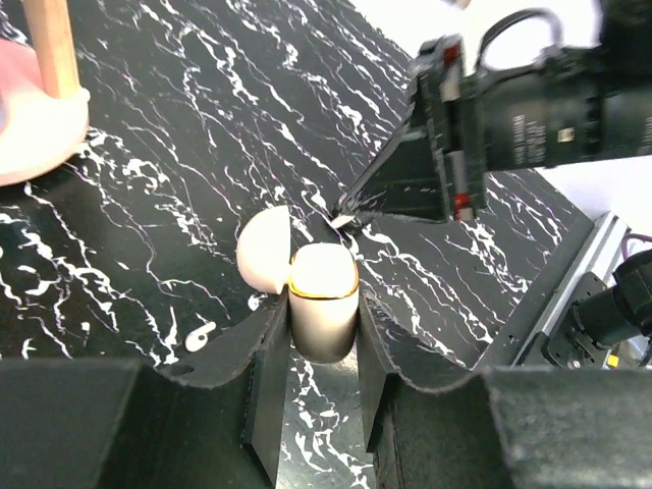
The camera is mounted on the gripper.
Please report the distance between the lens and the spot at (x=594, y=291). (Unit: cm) Approx. 55.7cm.
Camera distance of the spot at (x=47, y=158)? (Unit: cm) Approx. 34.4cm.
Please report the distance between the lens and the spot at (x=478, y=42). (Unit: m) Approx. 0.732m.
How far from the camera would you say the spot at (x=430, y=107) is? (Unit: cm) Approx. 21.2cm.
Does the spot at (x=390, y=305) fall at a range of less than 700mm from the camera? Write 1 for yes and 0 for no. 1
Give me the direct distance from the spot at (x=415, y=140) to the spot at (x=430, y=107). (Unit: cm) Approx. 2.5cm.
